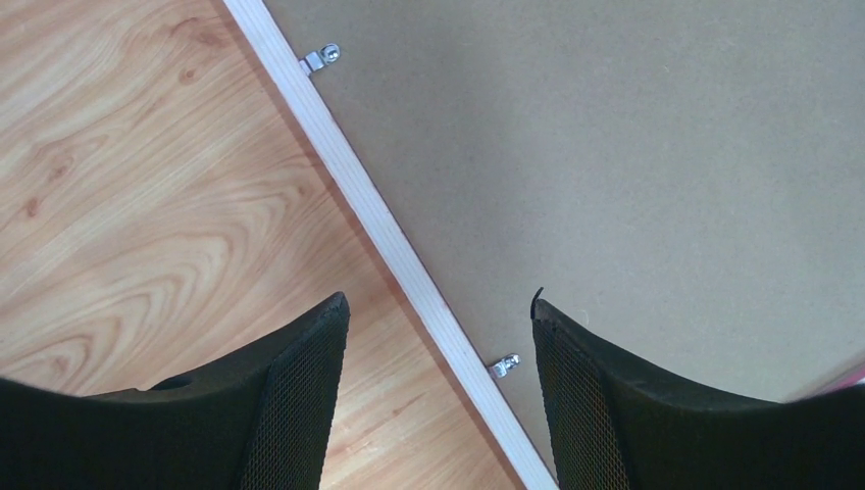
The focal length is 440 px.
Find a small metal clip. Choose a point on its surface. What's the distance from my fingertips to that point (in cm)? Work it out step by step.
Where the fingertips would meet: pixel (438, 304), depth ≈ 14.9 cm
Small metal clip: pixel (509, 361), depth ≈ 23.6 cm
Forward = object depth - fingertip depth = 23.6 - 14.9 = 8.7 cm
Right of the fingertips ≈ 3.8 cm
Down from the fingertips ≈ 4.2 cm
Straight-line distance = √(forward² + right² + down²) = √(8.7² + 3.8² + 4.2²) = 10.4 cm
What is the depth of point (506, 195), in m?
0.225
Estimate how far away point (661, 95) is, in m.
0.224
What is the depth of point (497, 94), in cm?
21.9
